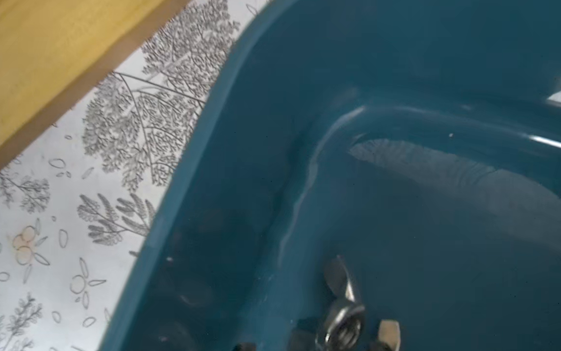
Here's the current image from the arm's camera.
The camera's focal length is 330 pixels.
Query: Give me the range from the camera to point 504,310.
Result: The depth is 11.1 centimeters.
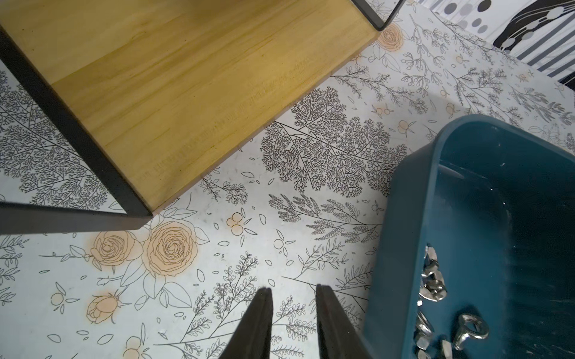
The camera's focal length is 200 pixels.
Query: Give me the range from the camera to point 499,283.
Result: The depth is 19.9 centimeters.
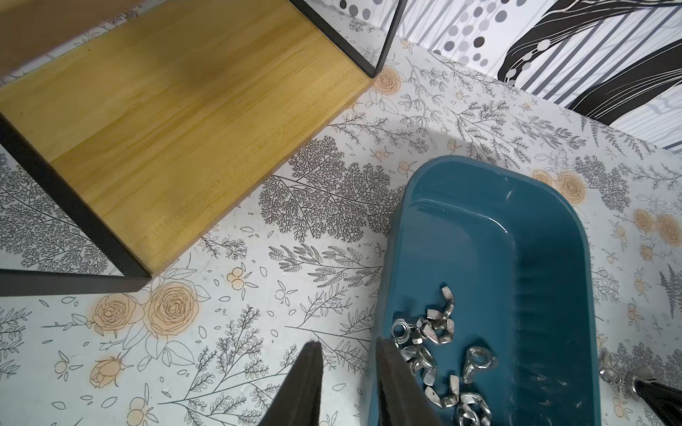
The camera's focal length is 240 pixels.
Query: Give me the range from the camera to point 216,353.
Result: The depth is 19.0 centimeters.
